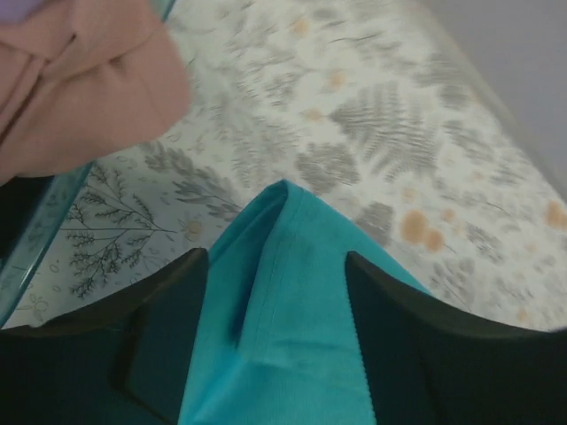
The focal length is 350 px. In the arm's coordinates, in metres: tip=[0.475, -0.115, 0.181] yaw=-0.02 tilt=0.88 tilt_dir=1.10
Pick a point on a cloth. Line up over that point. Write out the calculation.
Cloth: pixel (93, 84)
Spot straight below the gripper: (185, 218)
Error right in the picture ~ -0.066 m
Error up in the picture ~ 0.078 m
Picture right, in the arm's axes = (cos(yaw), sin(yaw)) = (cos(-0.02), sin(-0.02)) = (1.000, -0.020)
Picture up, in the arm's axes = (-sin(yaw), cos(yaw)) = (0.020, 1.000)
Move = error right * picture right + error up * picture up = -0.066 * (1.000, -0.020) + 0.078 * (0.020, 1.000) = (-0.064, 0.079) m
Goal = tip + move = (0.475, -0.115) + (-0.064, 0.079) = (0.411, -0.036) m
Distance to move = sqrt((-0.064)**2 + 0.079**2) = 0.102 m
Lined up already (within 0.02 m)? 0.102 >= 0.02, so no
